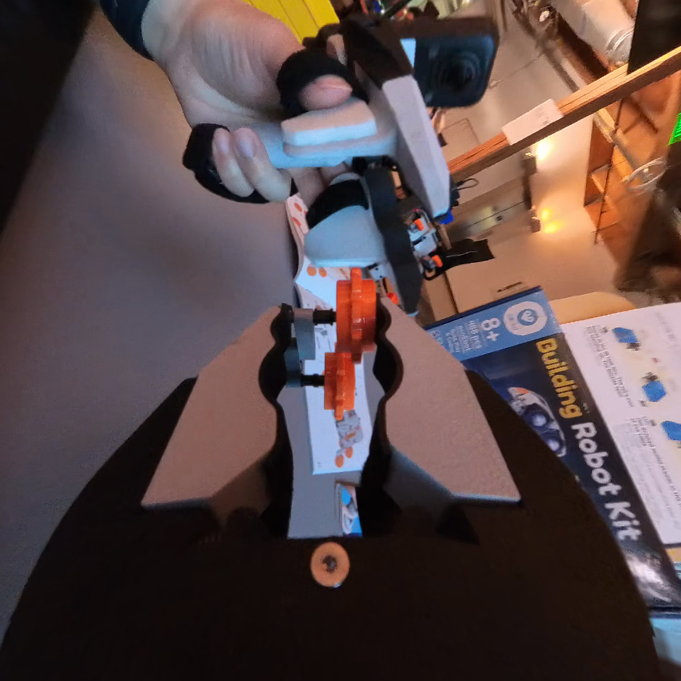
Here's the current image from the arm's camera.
I want to know how far the blue booklet at 562,408 is from the bench at 110,236.
A) 20.0 cm
B) 42.6 cm
Answer:
B) 42.6 cm
camera distance: the blue booklet at 562,408 less than the spot at pixel 671,34?
A) No
B) Yes
Answer:
B) Yes
For my depth test, please say which of the spot at pixel 255,74 and the spot at pixel 487,427 is the farther object.
A) the spot at pixel 255,74
B) the spot at pixel 487,427
Answer:
A) the spot at pixel 255,74
Report the depth value at the bench at 110,236.
A) 36.0 cm
B) 141.6 cm
C) 18.1 cm
D) 71.4 cm
Answer:
C) 18.1 cm
